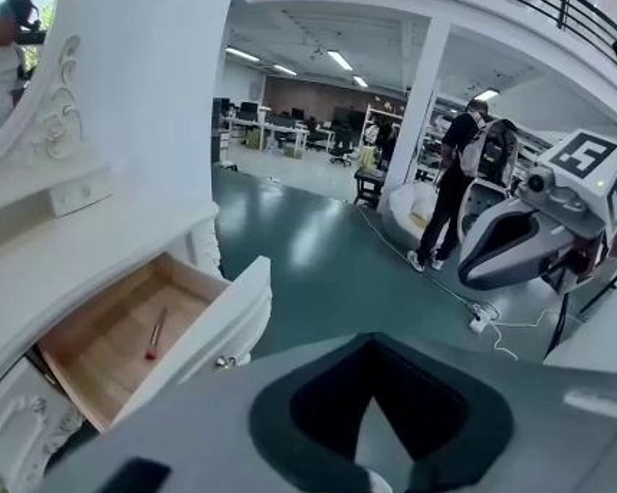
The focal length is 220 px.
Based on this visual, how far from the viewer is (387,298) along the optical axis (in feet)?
5.128

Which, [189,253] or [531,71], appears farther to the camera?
[531,71]

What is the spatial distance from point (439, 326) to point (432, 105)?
251.6 cm

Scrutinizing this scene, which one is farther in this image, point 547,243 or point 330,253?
point 330,253

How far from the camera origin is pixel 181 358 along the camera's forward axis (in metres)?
0.289

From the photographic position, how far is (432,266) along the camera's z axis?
1931mm

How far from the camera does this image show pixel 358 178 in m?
3.053

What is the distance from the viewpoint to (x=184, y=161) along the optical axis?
0.941 m

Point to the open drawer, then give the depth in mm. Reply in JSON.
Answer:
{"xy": [222, 324], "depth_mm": 351}

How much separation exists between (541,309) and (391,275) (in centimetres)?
177.1

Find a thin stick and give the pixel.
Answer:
(156,335)

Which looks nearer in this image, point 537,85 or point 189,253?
point 189,253

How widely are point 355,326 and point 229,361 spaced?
111.6cm

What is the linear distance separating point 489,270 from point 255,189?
3115 mm

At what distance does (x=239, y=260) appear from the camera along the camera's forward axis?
1.734m

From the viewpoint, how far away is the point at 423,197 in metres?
2.446

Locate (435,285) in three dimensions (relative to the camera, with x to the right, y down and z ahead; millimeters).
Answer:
(1123, 372, 1722)

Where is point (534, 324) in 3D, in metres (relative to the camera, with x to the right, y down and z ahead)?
(2.036, 0.796, 1.282)

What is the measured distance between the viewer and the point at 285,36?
11.993 feet
